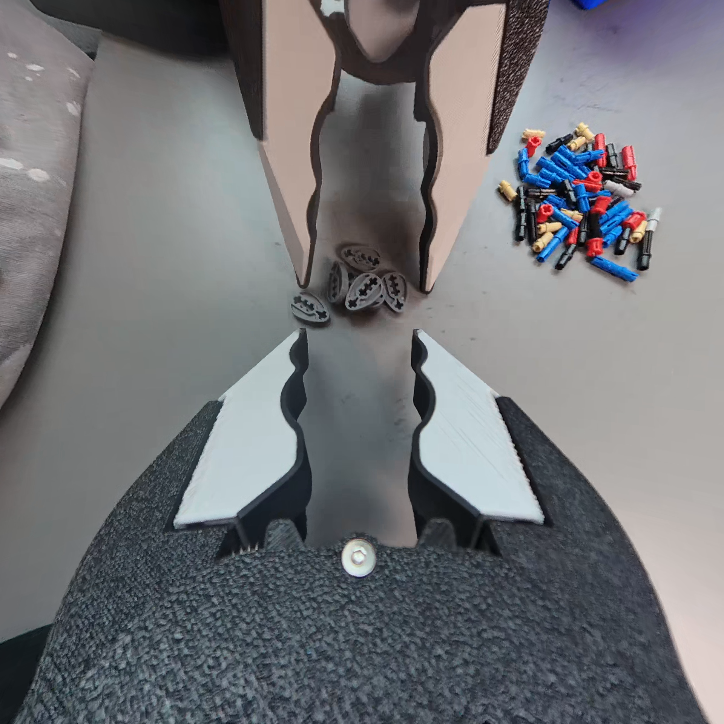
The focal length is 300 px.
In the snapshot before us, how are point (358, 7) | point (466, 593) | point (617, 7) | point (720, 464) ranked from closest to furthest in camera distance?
1. point (466, 593)
2. point (358, 7)
3. point (720, 464)
4. point (617, 7)

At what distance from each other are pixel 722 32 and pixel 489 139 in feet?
0.820

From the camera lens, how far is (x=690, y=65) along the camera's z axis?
199 mm

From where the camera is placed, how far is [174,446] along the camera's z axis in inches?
3.01

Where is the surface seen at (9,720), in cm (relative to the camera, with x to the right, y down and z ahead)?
(-13.1, 13.3, 11.3)

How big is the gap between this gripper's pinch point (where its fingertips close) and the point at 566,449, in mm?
118

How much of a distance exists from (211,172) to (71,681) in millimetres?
219

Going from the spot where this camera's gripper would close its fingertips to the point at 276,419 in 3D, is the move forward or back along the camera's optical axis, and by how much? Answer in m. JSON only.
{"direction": "back", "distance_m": 0.068}

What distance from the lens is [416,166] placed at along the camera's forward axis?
18.5 centimetres

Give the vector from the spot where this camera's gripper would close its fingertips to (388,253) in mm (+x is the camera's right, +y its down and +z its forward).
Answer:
(15, -48, 21)

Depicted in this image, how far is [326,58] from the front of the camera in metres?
0.102

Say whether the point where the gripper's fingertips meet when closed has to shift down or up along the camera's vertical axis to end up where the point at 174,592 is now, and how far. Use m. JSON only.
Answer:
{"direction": "down", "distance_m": 0.050}

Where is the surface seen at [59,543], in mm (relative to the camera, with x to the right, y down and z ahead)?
(-143, 86, 143)

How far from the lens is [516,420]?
85mm

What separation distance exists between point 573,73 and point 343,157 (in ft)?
0.532

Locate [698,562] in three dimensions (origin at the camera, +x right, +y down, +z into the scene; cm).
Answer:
(15.7, 9.4, 14.2)

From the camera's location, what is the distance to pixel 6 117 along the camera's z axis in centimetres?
15.0

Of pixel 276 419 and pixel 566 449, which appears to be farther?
pixel 566 449

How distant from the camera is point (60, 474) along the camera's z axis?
0.150 meters

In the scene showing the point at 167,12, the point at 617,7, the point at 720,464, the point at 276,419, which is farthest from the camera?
the point at 617,7

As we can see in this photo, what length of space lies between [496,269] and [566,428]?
0.304 feet

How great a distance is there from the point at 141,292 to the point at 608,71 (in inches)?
12.69

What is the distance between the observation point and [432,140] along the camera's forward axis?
12.4 cm

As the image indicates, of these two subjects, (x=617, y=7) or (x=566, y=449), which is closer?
(x=566, y=449)

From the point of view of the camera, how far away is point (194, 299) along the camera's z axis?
0.168 m

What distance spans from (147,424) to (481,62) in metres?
0.208

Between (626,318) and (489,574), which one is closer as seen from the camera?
(489,574)
